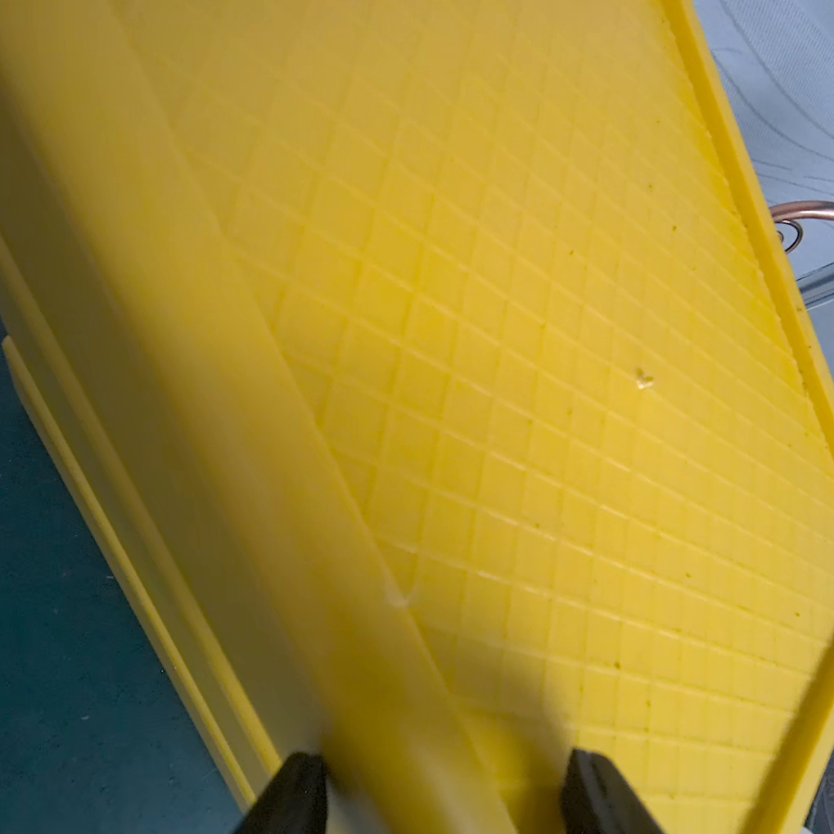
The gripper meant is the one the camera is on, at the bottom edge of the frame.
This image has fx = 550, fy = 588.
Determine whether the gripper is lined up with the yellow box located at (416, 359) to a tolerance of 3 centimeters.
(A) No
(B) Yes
A
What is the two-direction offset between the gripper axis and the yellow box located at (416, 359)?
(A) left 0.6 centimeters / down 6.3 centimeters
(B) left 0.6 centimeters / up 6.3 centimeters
B
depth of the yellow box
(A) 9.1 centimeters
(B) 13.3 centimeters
A
